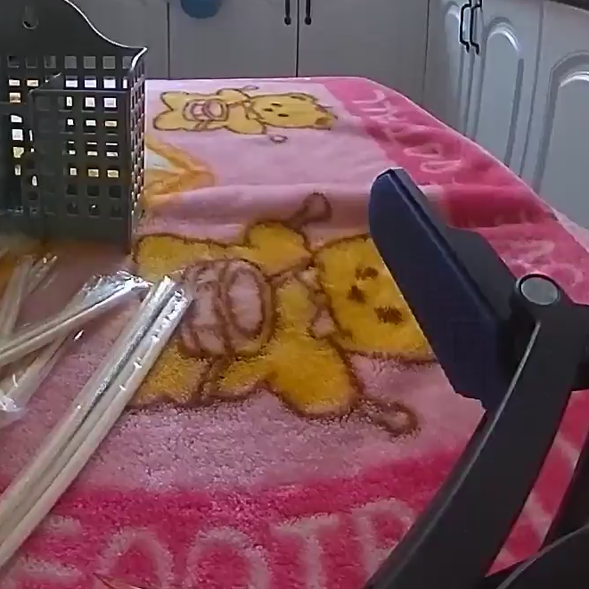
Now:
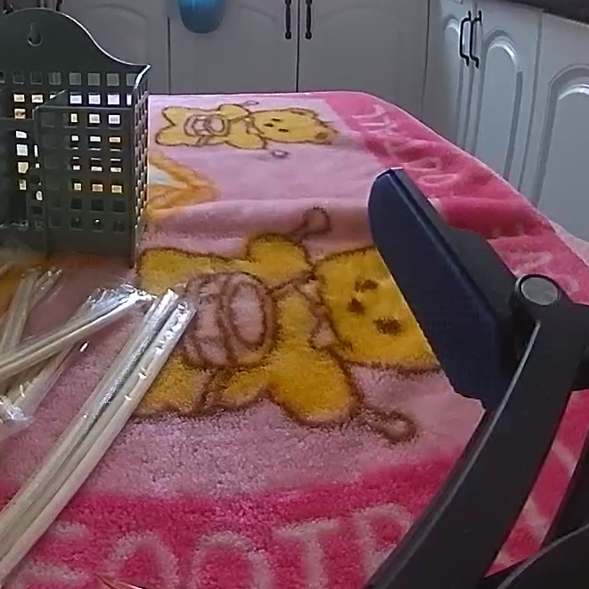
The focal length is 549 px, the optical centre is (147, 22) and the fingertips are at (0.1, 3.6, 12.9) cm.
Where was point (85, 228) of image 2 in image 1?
[81, 214]
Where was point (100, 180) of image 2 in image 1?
[96, 165]
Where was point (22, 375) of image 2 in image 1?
[15, 364]
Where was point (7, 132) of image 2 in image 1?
[2, 116]
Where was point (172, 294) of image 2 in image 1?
[169, 281]
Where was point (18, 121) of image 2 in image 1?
[13, 105]
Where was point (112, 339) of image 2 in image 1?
[108, 327]
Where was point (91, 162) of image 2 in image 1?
[87, 147]
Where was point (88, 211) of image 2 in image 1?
[84, 197]
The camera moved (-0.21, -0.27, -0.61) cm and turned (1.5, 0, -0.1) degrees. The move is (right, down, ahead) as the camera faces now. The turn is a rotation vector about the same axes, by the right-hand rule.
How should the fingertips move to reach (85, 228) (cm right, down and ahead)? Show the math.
Same point in image 1: (81, 214)
Lens distortion: small
With the camera's turn undone = (81, 214) rotated by (-1.5, 0, 0.1) degrees = (80, 230)
Disparity in x = 80 - 85 = -5 px, too small to triangulate
Estimated depth ≈ 34.2 cm
Right of the camera ≈ -4.1 cm
Down from the camera ≈ 13.6 cm
Offset = (right, down, depth) - fingertips = (-4.1, 13.6, 34.2) - (0.1, 3.6, 12.9) = (-4.2, 10.0, 21.3) cm
Between the fingers? no
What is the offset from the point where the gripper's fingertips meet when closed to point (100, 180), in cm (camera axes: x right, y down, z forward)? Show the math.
Same point in image 1: (96, 165)
Lens distortion: small
With the camera's turn undone = (96, 165) rotated by (-1.5, 0, 0.1) degrees = (95, 180)
Disparity in x = 95 - 100 = -5 px, too small to triangulate
Estimated depth ≈ 33.6 cm
Right of the camera ≈ -3.0 cm
Down from the camera ≈ 10.0 cm
Offset = (right, down, depth) - fingertips = (-3.0, 10.0, 33.6) - (0.1, 3.6, 12.9) = (-3.1, 6.4, 20.7) cm
Between the fingers? no
